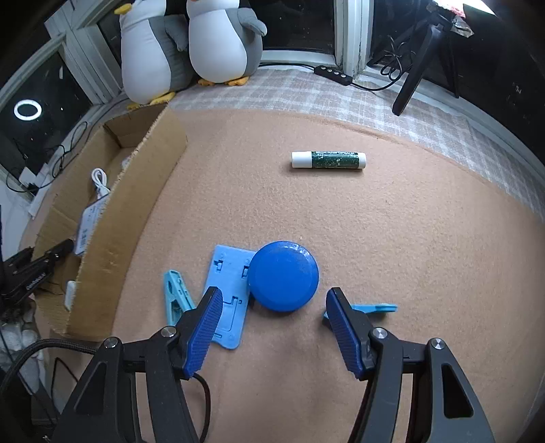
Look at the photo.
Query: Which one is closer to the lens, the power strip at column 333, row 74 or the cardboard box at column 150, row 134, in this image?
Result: the cardboard box
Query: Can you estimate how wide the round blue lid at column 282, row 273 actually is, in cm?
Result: 4.9 centimeters
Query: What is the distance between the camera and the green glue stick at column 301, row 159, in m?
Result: 0.182 meters
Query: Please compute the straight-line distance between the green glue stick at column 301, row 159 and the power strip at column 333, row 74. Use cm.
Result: 21.9 centimeters
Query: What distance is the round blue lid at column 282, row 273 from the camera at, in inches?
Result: 5.6 inches
